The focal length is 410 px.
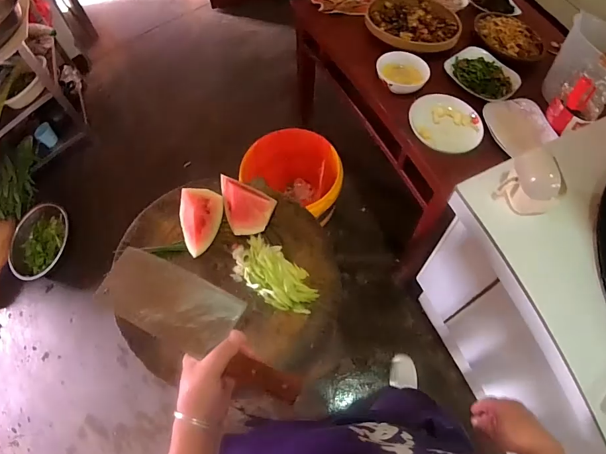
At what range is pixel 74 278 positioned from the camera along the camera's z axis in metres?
1.567

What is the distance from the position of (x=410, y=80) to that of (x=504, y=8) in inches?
22.79

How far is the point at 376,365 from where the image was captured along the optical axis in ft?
4.500

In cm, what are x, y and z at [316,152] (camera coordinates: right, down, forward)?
(3.7, -22.8, 122.9)

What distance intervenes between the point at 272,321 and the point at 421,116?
0.599m

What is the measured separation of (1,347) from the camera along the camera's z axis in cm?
147.3

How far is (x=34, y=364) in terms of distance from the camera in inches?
55.80

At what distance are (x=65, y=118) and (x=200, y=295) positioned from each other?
160.6 cm

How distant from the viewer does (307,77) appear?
1343 millimetres

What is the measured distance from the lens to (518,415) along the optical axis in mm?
456

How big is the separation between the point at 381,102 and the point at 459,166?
250 mm

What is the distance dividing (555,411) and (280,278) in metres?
0.609

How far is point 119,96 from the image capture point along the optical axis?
70.96 inches

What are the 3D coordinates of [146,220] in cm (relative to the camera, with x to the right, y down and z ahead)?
(-29.2, -2.1, 72.9)

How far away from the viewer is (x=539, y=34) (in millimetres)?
1064

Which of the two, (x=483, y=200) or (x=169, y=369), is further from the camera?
(x=483, y=200)

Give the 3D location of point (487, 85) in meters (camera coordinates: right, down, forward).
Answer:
(0.465, -0.392, 0.946)

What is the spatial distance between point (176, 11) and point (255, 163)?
1665mm

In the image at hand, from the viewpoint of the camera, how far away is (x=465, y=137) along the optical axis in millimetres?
878
